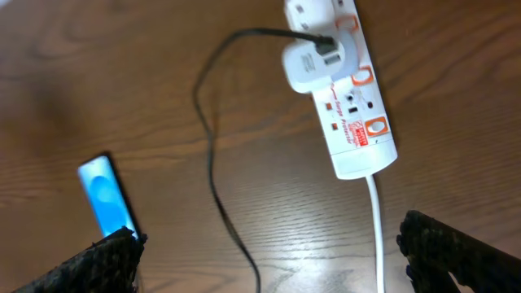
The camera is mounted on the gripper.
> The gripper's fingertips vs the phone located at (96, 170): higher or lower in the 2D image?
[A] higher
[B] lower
[B] lower
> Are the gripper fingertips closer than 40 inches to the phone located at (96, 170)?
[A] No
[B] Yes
[B] Yes
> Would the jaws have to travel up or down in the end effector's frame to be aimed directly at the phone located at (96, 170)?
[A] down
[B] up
[A] down
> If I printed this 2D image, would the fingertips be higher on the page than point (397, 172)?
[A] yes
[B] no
[B] no
